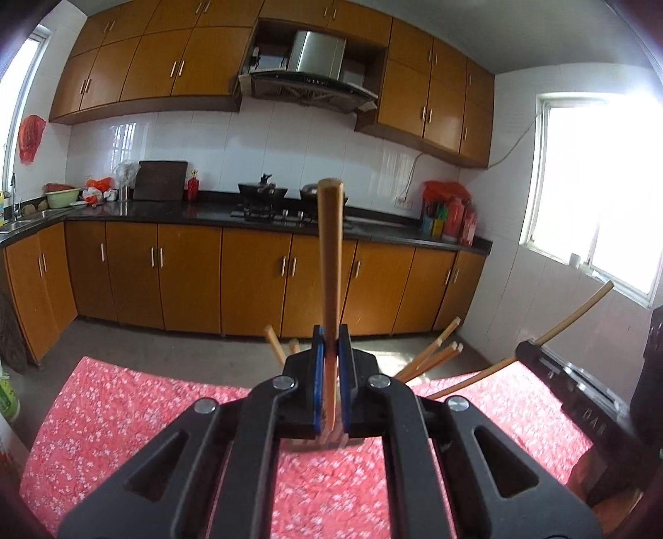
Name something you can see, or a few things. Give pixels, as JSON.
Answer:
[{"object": "wooden chopstick", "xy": [330, 265]}, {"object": "window", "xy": [597, 187]}, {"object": "red floral cloth", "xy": [124, 406]}]

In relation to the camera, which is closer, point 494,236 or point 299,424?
point 299,424

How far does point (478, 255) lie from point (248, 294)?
1681mm

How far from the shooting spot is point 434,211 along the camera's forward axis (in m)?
2.01

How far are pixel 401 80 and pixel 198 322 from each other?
2.06 metres

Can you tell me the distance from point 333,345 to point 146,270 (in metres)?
1.48

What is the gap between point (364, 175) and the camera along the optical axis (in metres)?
1.90

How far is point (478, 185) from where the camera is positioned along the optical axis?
6.149 ft

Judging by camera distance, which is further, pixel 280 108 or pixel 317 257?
pixel 280 108

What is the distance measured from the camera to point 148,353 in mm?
1150

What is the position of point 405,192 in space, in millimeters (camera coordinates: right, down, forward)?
(642, -667, 2034)

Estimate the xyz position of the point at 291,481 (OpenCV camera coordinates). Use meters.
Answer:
(-0.056, 0.302, 0.270)

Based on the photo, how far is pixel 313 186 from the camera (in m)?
1.53

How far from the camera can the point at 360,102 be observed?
1.36 meters

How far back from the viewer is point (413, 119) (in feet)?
4.79

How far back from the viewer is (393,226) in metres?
1.98

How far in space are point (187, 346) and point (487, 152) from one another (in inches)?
104.75

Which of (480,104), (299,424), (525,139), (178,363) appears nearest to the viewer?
(299,424)
